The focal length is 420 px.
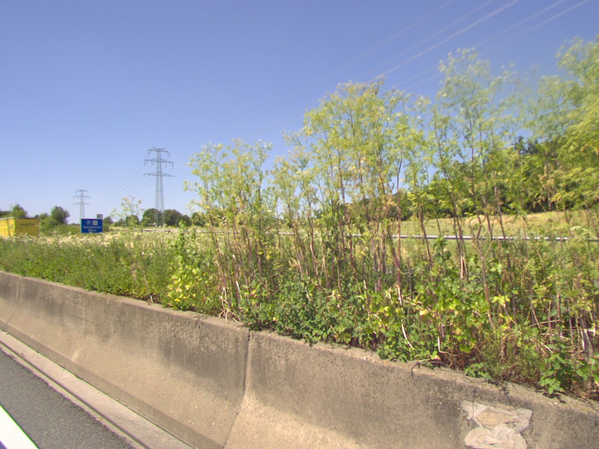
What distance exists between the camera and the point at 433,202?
2.52 meters

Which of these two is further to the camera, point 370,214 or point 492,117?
point 370,214

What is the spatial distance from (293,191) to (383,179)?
3.29 ft

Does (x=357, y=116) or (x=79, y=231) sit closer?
(x=357, y=116)

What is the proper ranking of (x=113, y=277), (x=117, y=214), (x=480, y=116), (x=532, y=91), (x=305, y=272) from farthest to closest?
(x=113, y=277), (x=117, y=214), (x=305, y=272), (x=532, y=91), (x=480, y=116)

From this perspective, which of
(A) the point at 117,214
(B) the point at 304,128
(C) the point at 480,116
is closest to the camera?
(C) the point at 480,116

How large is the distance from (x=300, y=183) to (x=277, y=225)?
0.49 meters

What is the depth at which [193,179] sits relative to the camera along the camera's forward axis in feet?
12.3

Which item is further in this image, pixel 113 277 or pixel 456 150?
pixel 113 277

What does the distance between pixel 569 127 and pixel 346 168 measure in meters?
1.27

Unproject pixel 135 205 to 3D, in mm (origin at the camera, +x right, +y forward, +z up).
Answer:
(-1632, 4281, 182)

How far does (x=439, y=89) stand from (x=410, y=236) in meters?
0.95

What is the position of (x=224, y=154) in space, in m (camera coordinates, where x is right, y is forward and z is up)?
(-0.61, 3.52, 0.56)

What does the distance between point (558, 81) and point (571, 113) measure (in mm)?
190

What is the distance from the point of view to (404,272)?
326 centimetres

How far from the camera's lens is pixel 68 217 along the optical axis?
81869 mm

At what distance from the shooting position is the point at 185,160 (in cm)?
360

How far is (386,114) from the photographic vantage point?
2.96 metres

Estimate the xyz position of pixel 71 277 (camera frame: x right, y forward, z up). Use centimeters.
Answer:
(-316, 601, -72)

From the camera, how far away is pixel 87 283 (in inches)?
216

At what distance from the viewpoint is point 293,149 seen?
2.87 meters

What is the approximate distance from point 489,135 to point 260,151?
7.18 feet

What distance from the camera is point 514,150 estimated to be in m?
2.11
